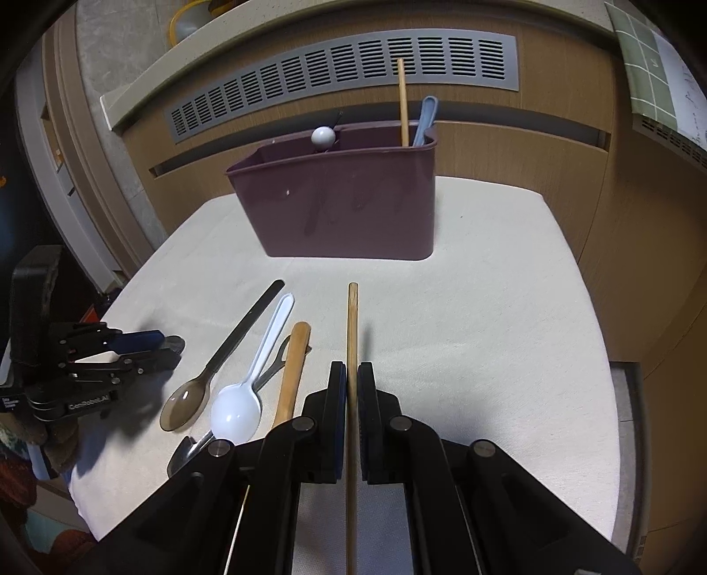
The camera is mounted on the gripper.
What's the straight distance from the purple utensil holder @ 340,199 over to the smoky spoon @ 185,406?
About 204 millimeters
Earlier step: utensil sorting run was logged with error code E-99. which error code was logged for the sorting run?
E-99
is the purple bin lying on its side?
No, the purple bin is standing upright.
how far the spot @ 293,367 from the cloth @ 486,309
About 146 millimeters
Is the white plastic spoon @ 236,413 set back farther from the camera than the blue-grey utensil @ 425,119?
No
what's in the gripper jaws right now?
The gripper is holding a thin wooden stick that looks like a chopstick.
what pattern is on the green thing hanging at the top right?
It has a grid of thin pale lines.
In this picture, how far from the camera is the purple utensil holder @ 340,199?
About 208 millimeters
